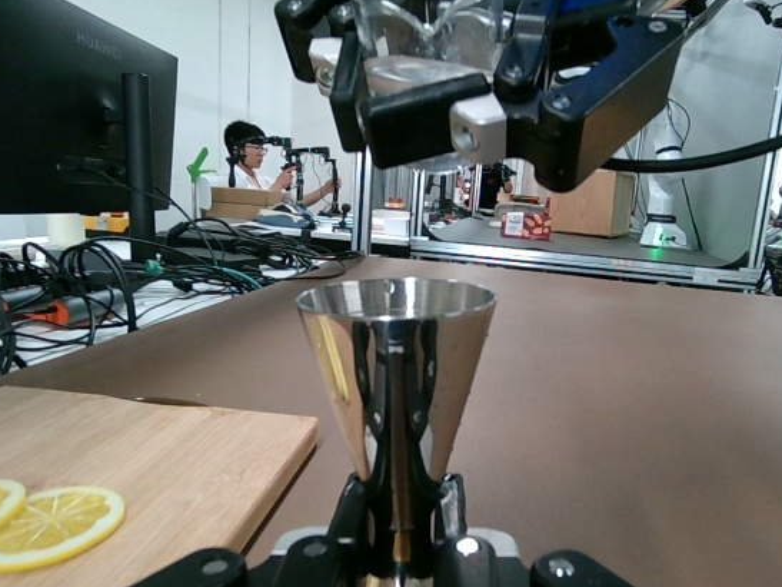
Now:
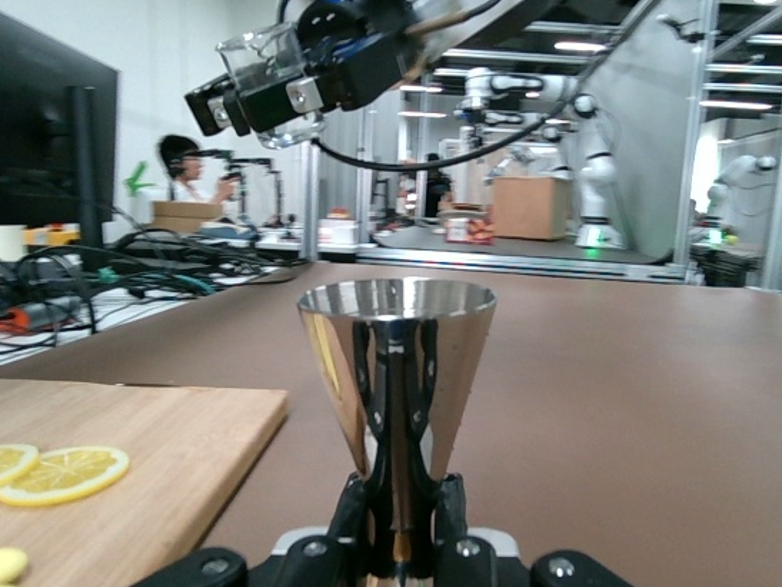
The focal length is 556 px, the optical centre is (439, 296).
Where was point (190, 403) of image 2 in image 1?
[209, 429]
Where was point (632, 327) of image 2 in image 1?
[706, 346]
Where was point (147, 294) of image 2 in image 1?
[194, 287]
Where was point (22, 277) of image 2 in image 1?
[67, 268]
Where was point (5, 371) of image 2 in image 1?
[30, 374]
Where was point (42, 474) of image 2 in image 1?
[23, 525]
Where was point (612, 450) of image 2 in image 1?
[693, 517]
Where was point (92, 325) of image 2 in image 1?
[130, 322]
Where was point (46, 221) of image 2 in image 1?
[101, 209]
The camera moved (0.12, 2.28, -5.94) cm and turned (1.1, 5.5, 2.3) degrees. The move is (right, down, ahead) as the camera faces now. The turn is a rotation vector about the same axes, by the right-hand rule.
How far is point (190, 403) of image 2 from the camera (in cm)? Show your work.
In image 1: (209, 429)
Lens distortion: small
Without the rotation = (209, 429) rotated by (-1.1, -5.5, -2.3) degrees = (148, 457)
Shift in y = 457 - 403 = 54 px
Pixels from centre = 457 - 296 = 161 px
Depth = (focal length * move down - pixels from centre * move ahead) / shift = (556 * 2.28 - 161 * (-5.94)) / 54 = (1267.68 - (-956.34)) / 54 = 2224.02 / 54 = 41.2 cm
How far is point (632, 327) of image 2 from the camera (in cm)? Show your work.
In image 1: (706, 346)
Lens distortion: small
Without the rotation = (706, 346) rotated by (-1.1, -5.5, -2.3) degrees = (645, 345)
Shift in y = 345 - 327 = 18 px
Pixels from centre = 345 - 296 = 49 px
Depth = (focal length * move down - pixels from centre * move ahead) / shift = (556 * 2.28 - 49 * (-5.94)) / 18 = (1267.68 - (-291.06)) / 18 = 1558.74 / 18 = 86.6 cm
